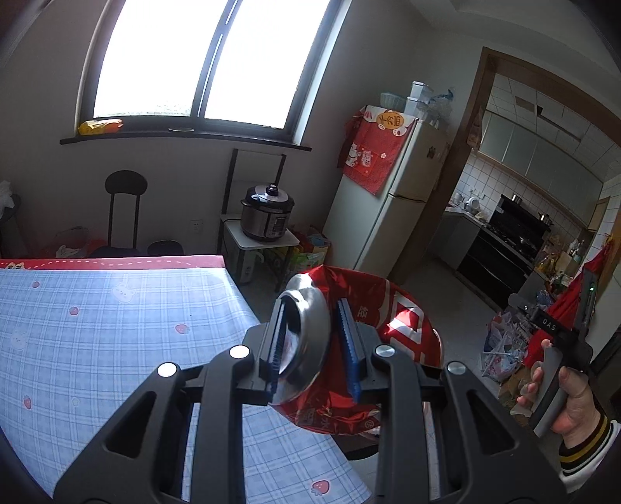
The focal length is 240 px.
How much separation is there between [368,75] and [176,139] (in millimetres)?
1401

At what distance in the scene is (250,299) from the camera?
1499 millimetres

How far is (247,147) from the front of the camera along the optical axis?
1303 mm

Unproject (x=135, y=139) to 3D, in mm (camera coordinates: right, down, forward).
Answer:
(-889, -553, 873)

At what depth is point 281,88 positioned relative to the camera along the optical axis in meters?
1.34

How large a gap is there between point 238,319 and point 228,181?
112.1 centimetres

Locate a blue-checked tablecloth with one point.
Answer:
[96, 330]

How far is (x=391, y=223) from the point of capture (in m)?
1.52

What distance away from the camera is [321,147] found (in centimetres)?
159.5

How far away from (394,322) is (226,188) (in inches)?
56.40

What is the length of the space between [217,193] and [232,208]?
0.15 m

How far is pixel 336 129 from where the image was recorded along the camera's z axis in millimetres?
1568

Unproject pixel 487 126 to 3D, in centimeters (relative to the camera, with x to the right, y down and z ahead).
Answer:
(241.8, -168.5, 228.5)

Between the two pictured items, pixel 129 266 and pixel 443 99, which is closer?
pixel 129 266

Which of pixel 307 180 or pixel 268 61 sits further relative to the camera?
pixel 307 180

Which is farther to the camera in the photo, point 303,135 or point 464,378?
point 303,135

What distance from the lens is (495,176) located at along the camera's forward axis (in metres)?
2.58

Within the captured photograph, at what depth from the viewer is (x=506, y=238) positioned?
2327 mm
